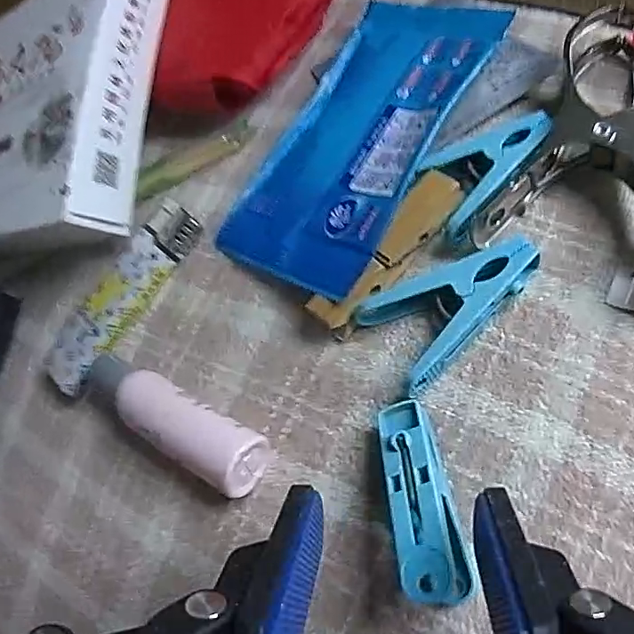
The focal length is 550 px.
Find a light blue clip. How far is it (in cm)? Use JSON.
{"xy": [422, 513], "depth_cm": 13.6}
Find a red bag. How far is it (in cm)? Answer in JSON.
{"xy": [244, 6], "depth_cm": 17.9}
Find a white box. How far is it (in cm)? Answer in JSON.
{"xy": [56, 103], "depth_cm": 16.0}
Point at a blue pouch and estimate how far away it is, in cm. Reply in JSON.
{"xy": [367, 140], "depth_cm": 17.2}
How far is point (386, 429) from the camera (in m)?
0.15
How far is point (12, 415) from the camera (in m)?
0.19
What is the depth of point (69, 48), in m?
0.16
